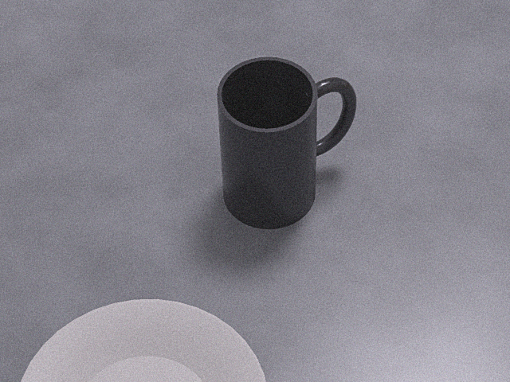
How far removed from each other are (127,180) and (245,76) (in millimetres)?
128

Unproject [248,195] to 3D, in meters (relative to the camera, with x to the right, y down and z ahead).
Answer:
(-0.005, 0.003, 0.991)

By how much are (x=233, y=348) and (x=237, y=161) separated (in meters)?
0.124

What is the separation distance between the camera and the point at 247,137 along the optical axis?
94.2cm

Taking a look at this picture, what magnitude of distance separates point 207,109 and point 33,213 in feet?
0.505

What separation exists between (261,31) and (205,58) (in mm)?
51

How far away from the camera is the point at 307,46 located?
3.683 ft

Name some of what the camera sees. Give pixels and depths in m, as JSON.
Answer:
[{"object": "mug", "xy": [278, 156], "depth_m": 0.954}]

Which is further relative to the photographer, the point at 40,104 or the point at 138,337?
the point at 40,104

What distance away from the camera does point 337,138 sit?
3.362ft

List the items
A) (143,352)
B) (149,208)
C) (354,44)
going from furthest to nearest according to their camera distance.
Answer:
(354,44)
(149,208)
(143,352)

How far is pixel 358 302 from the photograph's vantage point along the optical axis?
3.210ft

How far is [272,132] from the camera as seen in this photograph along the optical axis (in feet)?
3.065

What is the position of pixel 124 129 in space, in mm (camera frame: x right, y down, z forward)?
(-96, -45, 1075)

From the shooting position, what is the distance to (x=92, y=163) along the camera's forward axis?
1056 millimetres

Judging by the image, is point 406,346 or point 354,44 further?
point 354,44

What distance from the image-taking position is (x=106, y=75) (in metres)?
1.109

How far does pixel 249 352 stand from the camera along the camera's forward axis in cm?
93.5
